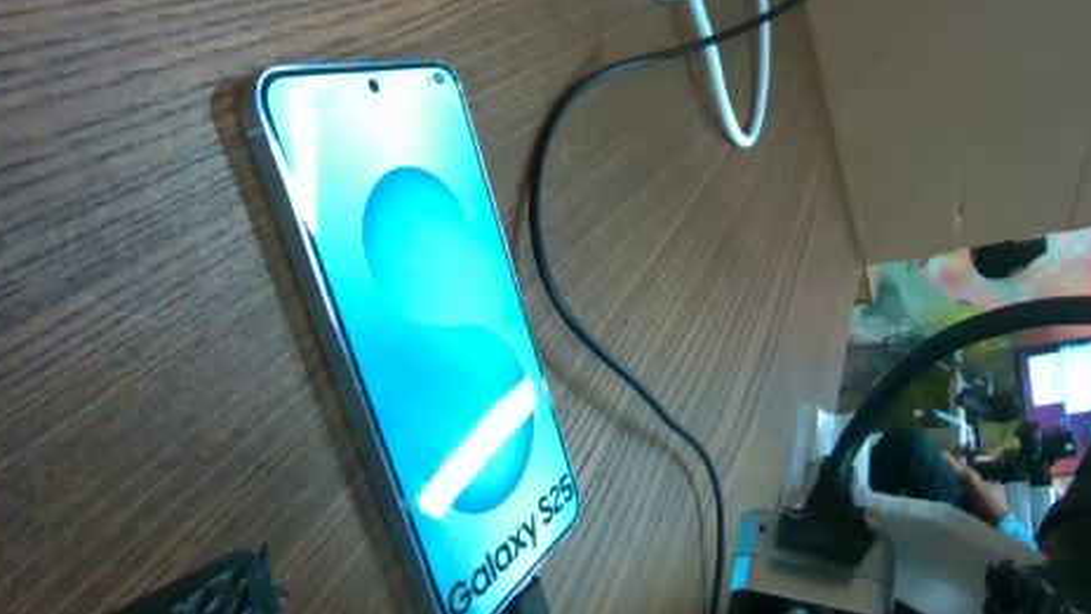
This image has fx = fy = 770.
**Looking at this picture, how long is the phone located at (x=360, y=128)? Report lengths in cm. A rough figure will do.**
Taking its longest dimension, the phone located at (x=360, y=128) measures about 14 cm.

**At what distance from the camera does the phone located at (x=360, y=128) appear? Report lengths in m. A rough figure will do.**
The depth of the phone located at (x=360, y=128) is 0.18 m.

